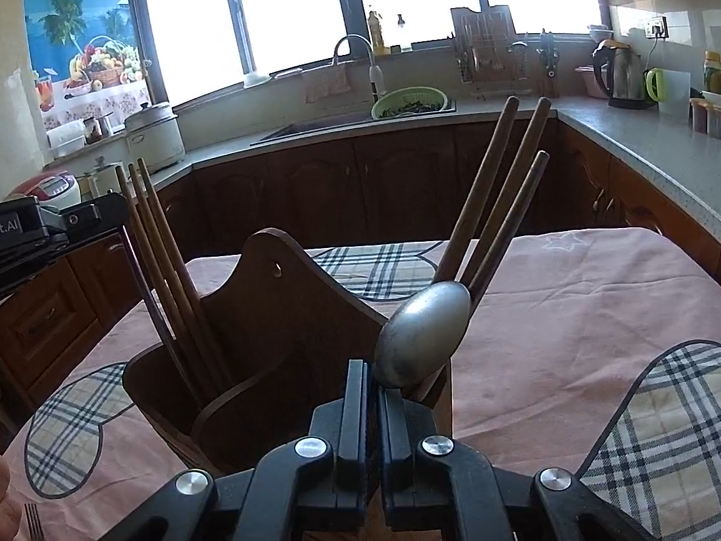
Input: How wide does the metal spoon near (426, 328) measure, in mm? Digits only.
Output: 20
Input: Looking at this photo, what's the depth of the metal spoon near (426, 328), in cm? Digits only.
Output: 10.4
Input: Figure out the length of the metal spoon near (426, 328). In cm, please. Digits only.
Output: 3.7
